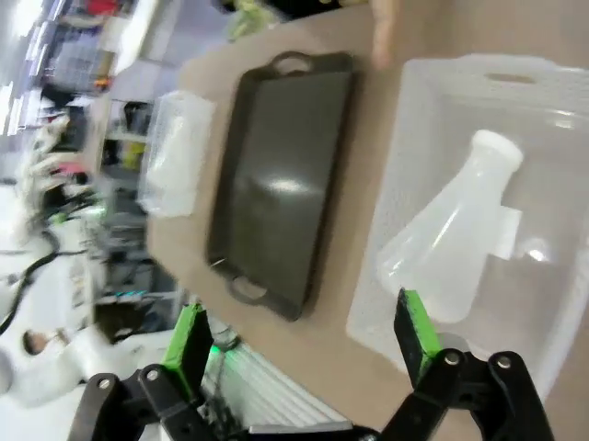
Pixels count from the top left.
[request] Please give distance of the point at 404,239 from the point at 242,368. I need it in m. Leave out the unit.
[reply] 0.699
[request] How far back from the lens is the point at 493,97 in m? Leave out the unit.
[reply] 0.289
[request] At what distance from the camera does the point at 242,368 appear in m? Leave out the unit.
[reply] 0.842
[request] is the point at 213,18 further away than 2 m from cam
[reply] Yes
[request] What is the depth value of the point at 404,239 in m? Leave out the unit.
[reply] 0.301
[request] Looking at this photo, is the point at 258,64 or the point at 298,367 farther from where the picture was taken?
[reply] point at 258,64
